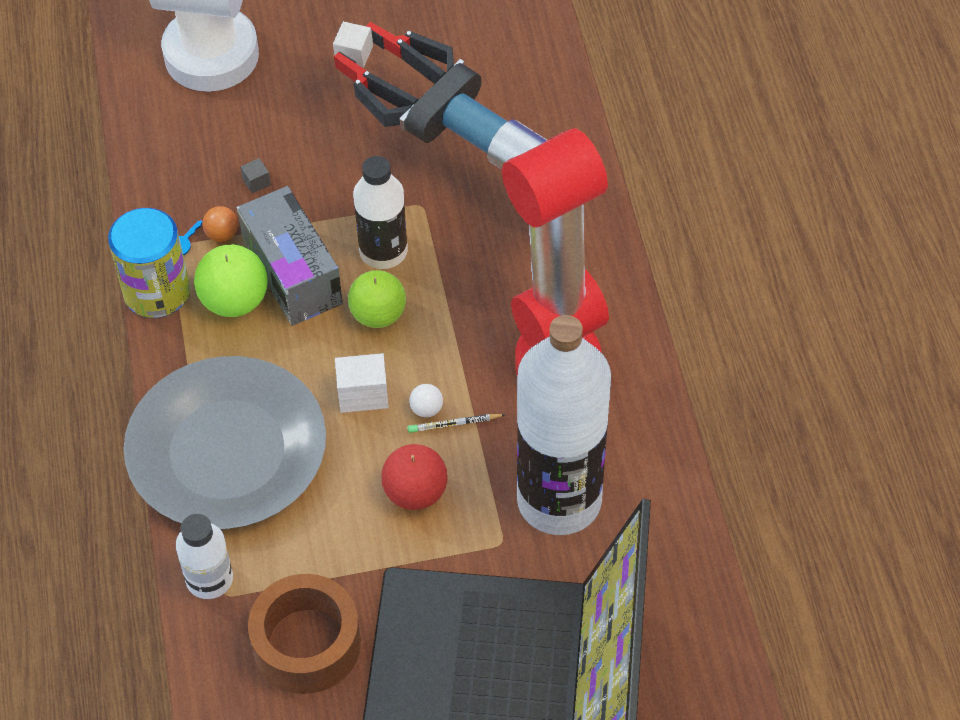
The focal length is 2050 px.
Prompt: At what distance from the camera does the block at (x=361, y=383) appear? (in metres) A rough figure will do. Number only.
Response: 2.1

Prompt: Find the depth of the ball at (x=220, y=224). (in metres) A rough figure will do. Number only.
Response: 2.3

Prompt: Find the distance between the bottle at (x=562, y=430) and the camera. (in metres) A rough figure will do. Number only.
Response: 1.9

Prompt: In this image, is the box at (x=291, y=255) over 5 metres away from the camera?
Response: no

